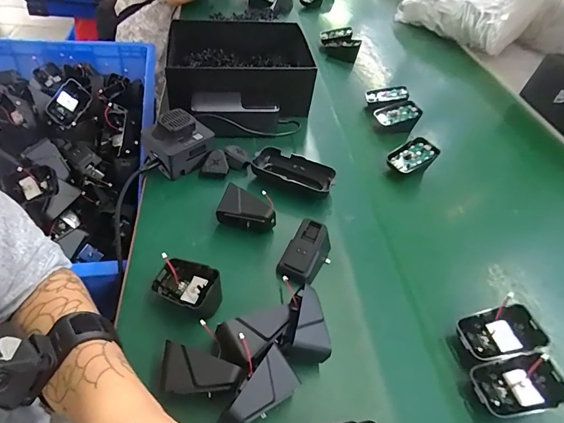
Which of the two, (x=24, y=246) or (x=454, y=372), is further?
(x=454, y=372)

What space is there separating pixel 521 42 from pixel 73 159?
1.097 metres

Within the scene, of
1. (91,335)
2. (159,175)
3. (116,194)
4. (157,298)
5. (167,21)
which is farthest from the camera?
(167,21)

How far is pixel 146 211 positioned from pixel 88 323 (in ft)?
0.686

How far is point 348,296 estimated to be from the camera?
1.438 ft

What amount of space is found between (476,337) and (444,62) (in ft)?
2.811

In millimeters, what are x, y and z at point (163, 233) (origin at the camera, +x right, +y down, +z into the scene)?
(-143, 26, 437)

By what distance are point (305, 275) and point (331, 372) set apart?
104 mm

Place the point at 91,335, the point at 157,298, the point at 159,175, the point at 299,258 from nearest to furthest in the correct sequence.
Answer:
the point at 91,335
the point at 157,298
the point at 299,258
the point at 159,175

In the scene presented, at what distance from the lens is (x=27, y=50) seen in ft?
2.602

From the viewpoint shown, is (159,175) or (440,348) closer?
(440,348)

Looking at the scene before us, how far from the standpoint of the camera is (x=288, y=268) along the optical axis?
15.89 inches

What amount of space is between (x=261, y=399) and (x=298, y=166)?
31.5 centimetres

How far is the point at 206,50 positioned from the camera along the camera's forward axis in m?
0.690

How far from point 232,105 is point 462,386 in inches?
17.50

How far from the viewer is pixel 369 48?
1.063 metres

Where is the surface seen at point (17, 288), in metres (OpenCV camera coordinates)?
(-0.213, 0.062, 0.281)

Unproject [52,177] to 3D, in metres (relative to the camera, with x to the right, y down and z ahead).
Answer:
(-0.300, -0.044, 0.461)

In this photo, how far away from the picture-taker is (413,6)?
3.499 feet

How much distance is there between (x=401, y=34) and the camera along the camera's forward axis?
3.767ft

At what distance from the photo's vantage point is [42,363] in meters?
0.237

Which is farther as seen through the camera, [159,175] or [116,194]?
[116,194]

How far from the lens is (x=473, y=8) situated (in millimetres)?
981
